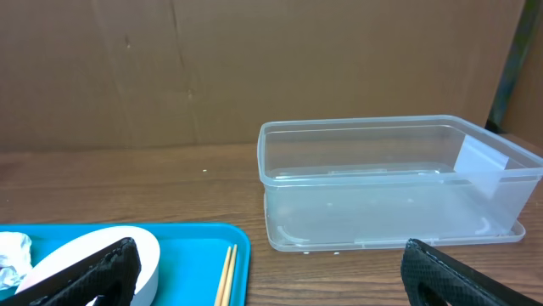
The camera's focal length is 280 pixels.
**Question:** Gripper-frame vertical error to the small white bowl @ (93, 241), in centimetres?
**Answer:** down by 14.0

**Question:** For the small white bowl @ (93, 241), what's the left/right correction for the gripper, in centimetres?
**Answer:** left by 19.1

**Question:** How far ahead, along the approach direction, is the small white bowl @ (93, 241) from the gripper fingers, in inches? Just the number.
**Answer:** 6.1

